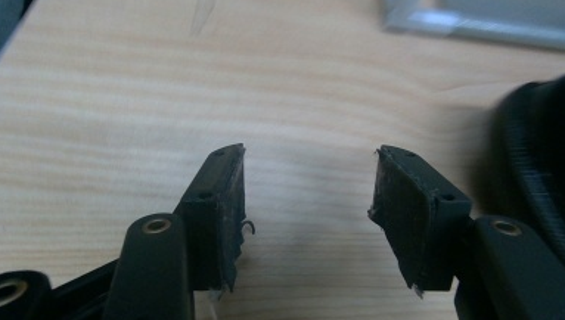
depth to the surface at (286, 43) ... 18.6 centimeters
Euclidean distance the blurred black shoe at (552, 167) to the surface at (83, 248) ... 19.9 centimeters
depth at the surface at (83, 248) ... 12.9 centimeters
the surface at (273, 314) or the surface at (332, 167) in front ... the surface at (273, 314)
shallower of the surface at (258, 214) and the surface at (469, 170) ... the surface at (258, 214)
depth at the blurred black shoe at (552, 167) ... 13.6 centimeters
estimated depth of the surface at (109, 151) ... 14.6 centimeters
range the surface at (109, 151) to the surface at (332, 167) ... 10.5 centimeters
